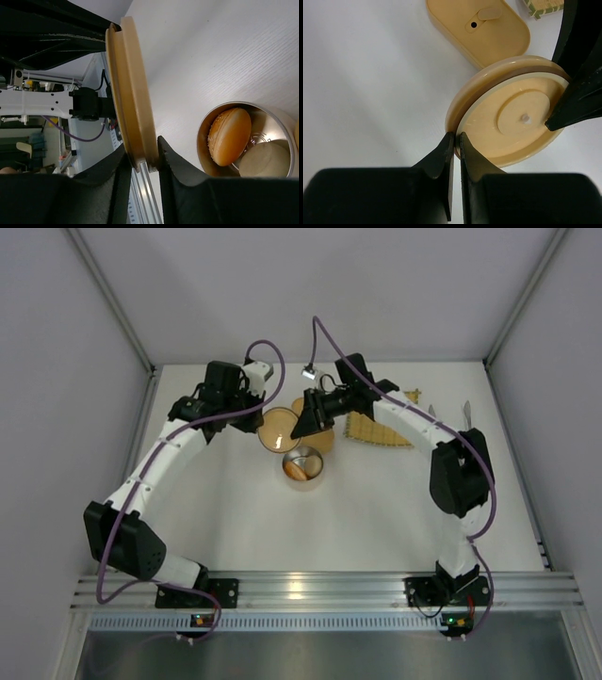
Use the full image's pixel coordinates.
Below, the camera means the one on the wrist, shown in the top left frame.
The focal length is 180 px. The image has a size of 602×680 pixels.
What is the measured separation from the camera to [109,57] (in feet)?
0.309

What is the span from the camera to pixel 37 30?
11.1 cm

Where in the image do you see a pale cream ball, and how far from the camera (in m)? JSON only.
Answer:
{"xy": [264, 159], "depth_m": 0.204}

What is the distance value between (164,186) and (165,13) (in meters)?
0.417

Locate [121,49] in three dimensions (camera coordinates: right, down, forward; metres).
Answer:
(-0.014, -0.033, 0.094)

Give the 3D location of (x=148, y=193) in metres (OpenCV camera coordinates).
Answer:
(-0.003, 0.199, 0.451)

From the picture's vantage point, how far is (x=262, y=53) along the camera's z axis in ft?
0.829

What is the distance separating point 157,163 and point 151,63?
37.9 cm

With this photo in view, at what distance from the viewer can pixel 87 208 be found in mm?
47

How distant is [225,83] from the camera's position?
0.296m

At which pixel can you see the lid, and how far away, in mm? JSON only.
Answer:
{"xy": [131, 93], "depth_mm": 90}

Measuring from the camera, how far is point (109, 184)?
0.198ft

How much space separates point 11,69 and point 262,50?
294 mm

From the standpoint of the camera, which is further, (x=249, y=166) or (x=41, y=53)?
(x=249, y=166)

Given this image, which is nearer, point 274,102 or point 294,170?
point 294,170

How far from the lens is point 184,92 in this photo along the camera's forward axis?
0.366 m

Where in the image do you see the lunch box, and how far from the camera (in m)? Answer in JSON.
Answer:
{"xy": [279, 122], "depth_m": 0.183}

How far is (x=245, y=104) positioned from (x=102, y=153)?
1.756ft

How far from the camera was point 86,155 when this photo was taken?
0.780m

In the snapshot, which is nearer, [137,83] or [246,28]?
[137,83]
